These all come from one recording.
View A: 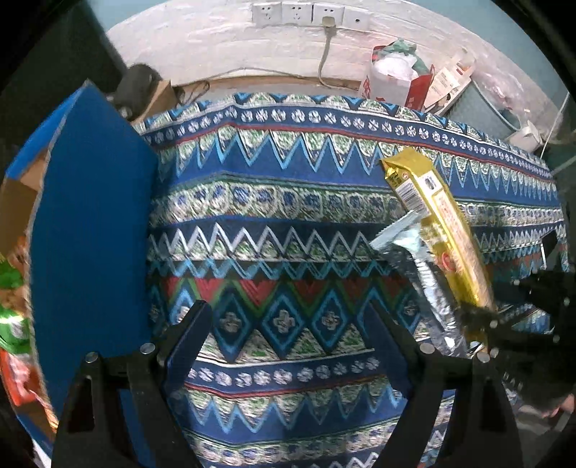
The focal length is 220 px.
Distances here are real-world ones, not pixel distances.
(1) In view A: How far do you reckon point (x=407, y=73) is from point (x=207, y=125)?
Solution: Around 529 millimeters.
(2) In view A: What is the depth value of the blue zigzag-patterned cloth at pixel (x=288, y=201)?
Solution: Around 163 millimeters.
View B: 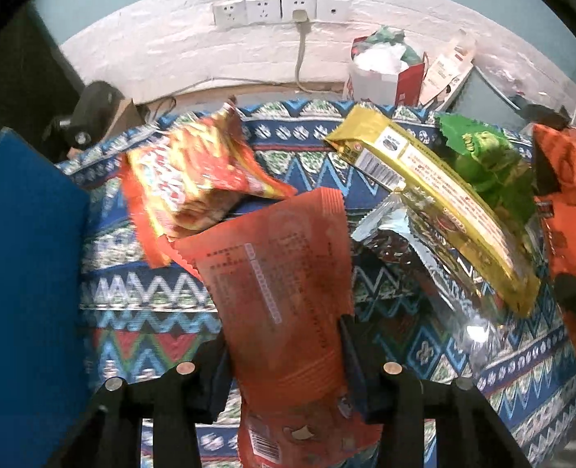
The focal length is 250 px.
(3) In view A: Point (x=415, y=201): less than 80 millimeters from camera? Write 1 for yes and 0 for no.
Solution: 0
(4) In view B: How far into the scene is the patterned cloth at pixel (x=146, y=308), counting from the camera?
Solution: Around 132 millimeters.
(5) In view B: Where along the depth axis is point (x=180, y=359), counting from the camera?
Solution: Around 126 millimeters.
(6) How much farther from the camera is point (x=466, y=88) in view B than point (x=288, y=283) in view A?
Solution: 329 millimeters.
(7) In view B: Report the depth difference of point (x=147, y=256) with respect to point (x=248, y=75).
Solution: Around -530 millimeters.
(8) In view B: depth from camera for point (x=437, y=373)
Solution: Around 136 millimeters.
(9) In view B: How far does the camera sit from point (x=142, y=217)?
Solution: Around 132 millimeters.
